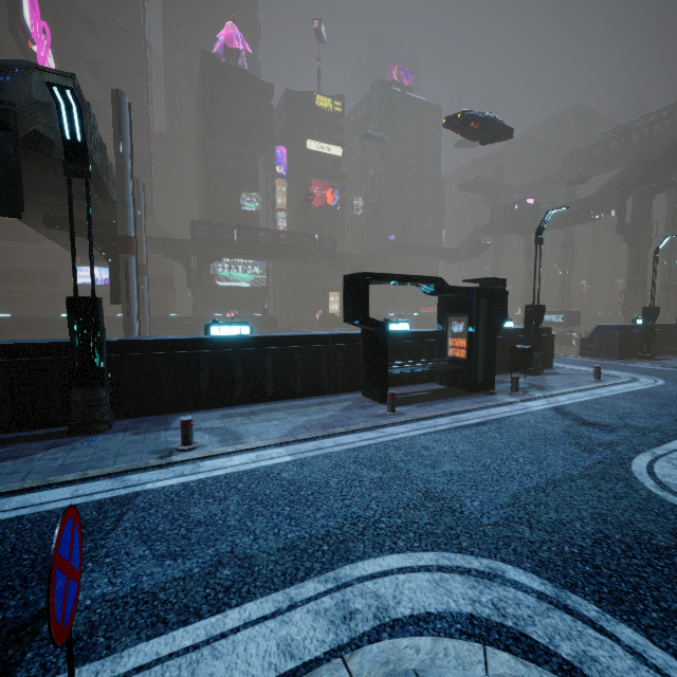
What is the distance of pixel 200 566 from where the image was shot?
3.64m

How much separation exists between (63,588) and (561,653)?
11.7 ft

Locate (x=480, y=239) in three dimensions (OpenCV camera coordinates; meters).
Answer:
(26.95, -18.74, 64.12)

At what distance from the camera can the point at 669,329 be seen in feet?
72.0

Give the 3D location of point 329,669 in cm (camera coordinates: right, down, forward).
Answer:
(-7, 252, 258)

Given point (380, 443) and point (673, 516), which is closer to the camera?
point (673, 516)

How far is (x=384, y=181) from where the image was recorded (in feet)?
234

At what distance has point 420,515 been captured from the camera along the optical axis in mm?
4559

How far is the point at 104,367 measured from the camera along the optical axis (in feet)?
24.9

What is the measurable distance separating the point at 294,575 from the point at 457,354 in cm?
979

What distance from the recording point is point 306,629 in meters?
2.92

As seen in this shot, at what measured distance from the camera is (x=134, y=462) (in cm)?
607

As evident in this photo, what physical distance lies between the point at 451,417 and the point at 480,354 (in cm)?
340

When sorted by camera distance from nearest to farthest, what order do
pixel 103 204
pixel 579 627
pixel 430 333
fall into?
pixel 579 627 → pixel 430 333 → pixel 103 204

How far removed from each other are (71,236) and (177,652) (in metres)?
7.92

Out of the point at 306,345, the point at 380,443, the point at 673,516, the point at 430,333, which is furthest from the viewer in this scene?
the point at 430,333

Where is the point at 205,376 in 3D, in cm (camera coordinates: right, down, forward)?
(-367, 104, 937)

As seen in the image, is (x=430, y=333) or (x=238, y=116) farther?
(x=238, y=116)

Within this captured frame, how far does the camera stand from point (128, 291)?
19.7 m

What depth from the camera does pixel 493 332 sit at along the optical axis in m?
11.5

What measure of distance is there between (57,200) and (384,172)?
65802 mm

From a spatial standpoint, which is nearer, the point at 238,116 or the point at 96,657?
the point at 96,657

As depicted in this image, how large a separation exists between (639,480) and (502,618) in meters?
4.22
